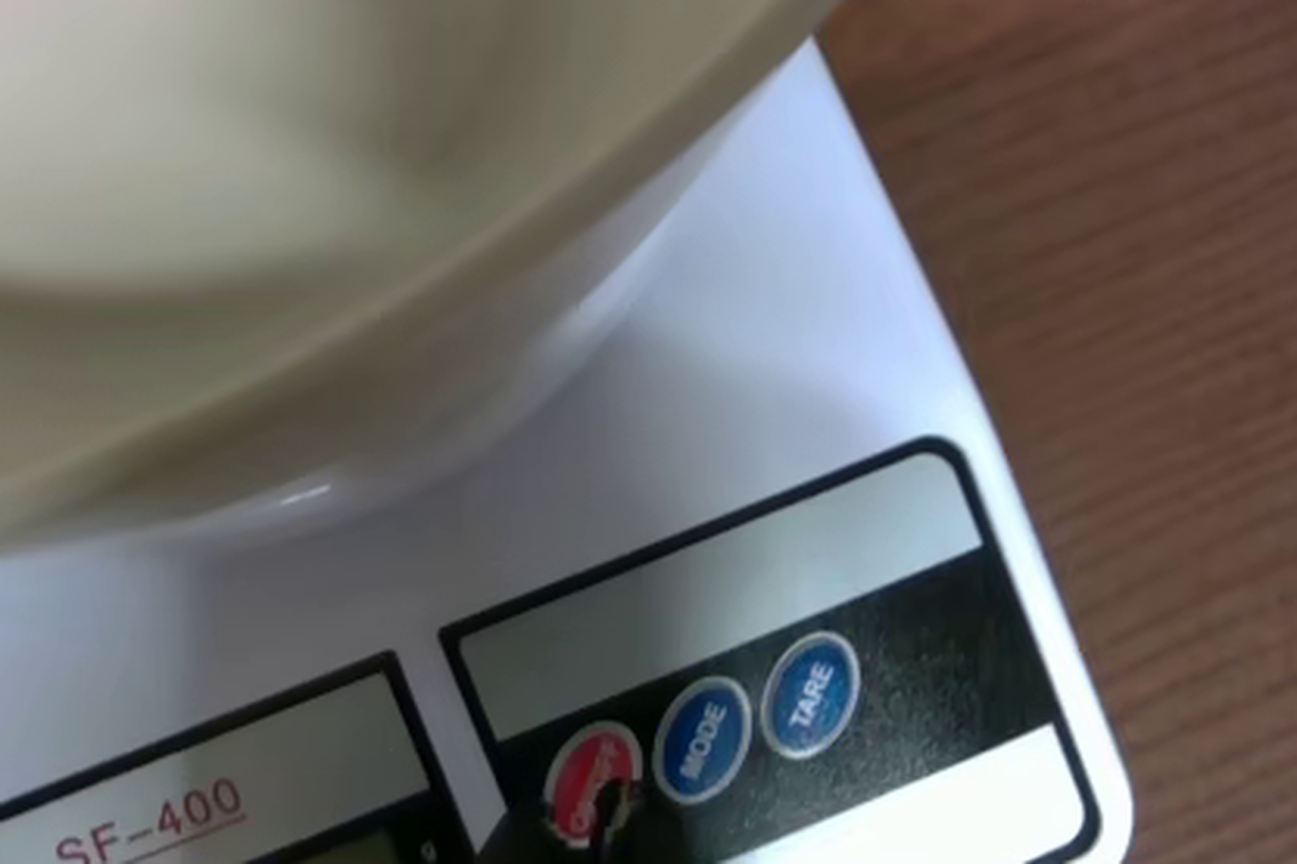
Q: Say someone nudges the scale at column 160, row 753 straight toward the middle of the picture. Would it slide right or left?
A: right
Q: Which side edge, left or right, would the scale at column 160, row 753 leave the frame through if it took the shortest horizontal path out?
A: left
